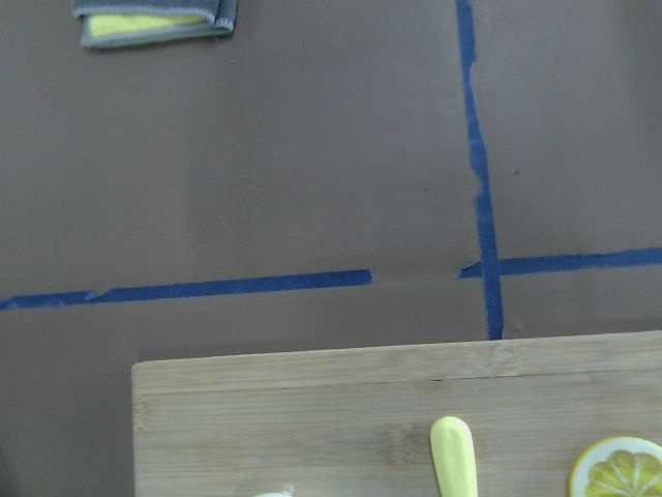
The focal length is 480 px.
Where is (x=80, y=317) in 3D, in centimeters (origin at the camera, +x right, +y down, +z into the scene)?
(-17.9, 5.0, 34.0)

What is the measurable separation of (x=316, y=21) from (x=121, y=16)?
0.142 m

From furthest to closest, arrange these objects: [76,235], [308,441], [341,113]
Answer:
1. [76,235]
2. [341,113]
3. [308,441]

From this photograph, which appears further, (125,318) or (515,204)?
(125,318)

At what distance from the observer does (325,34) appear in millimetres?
327

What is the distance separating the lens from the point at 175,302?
12.93 inches

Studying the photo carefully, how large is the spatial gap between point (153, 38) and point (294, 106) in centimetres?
11.9

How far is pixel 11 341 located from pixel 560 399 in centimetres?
37.0

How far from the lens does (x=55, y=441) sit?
0.334 m

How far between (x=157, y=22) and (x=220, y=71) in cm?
5.8

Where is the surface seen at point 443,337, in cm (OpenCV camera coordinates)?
(6.8, 5.5, 29.4)

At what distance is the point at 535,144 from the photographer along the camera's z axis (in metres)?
0.296

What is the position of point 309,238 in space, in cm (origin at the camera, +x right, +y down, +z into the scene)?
(-1.5, -0.5, 31.6)

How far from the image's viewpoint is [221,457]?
0.967 feet

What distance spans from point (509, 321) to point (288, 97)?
0.672 feet

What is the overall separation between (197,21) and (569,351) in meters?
0.320

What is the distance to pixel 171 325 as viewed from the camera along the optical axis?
0.327 m

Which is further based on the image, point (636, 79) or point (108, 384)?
point (108, 384)

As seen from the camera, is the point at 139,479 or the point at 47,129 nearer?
the point at 139,479

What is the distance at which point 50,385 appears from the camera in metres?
0.339

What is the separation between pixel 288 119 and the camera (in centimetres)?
32.6

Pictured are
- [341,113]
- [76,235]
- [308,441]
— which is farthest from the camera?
[76,235]

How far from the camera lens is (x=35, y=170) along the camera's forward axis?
35.8 centimetres
